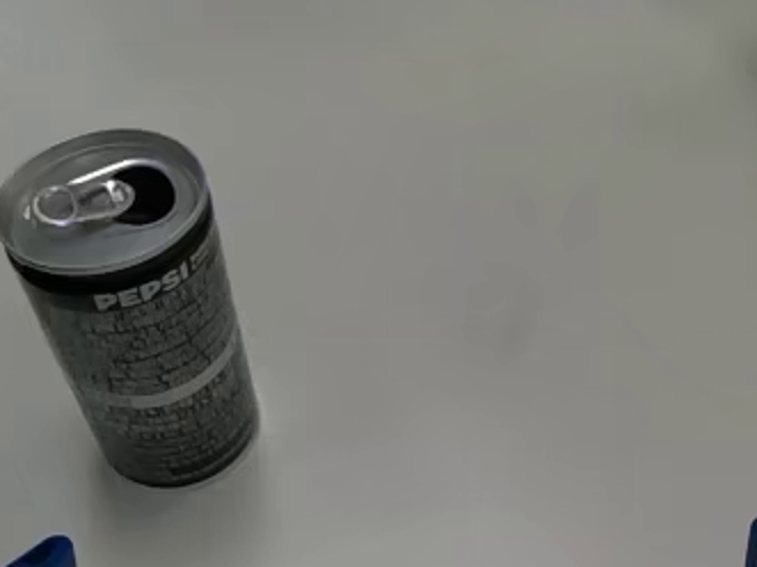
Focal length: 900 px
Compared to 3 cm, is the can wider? yes
